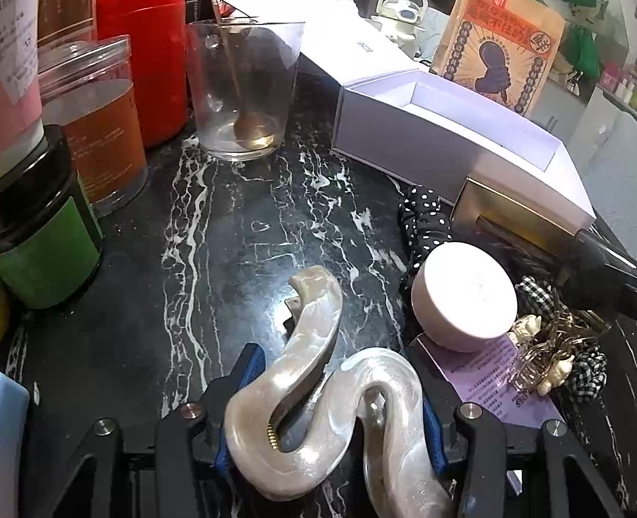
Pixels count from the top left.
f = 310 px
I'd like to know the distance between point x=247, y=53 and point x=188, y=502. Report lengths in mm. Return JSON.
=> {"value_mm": 211}
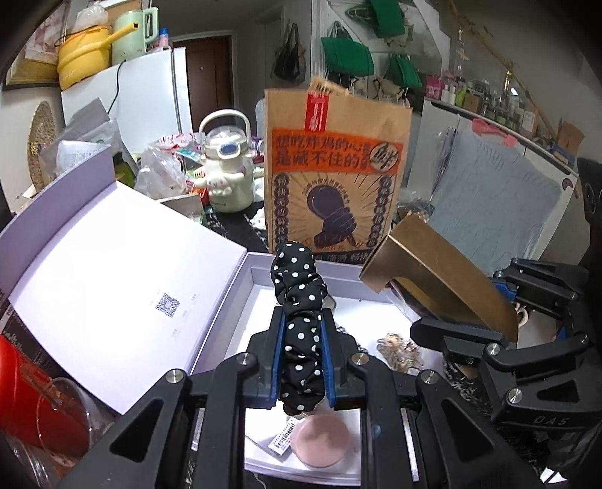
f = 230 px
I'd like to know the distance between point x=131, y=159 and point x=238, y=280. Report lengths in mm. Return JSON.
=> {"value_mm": 428}
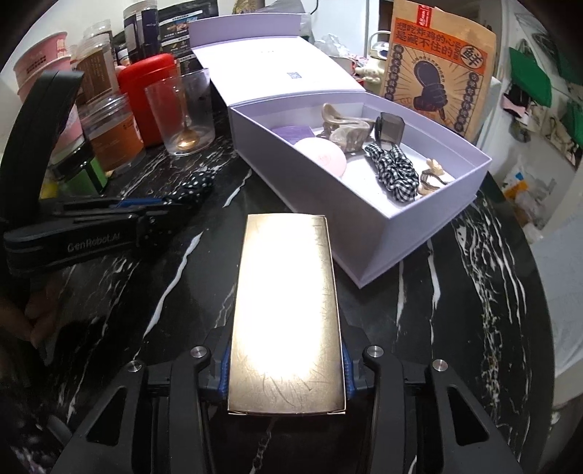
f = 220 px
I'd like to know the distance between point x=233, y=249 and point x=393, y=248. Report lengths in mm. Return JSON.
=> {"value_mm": 109}
